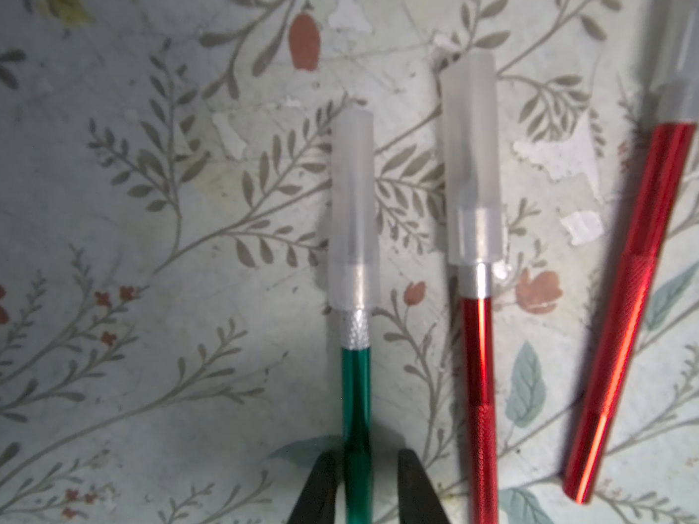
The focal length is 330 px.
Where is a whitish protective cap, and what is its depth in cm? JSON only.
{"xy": [346, 269], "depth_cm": 7.8}
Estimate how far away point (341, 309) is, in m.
0.081
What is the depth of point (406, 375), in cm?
9.2
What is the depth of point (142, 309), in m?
0.086
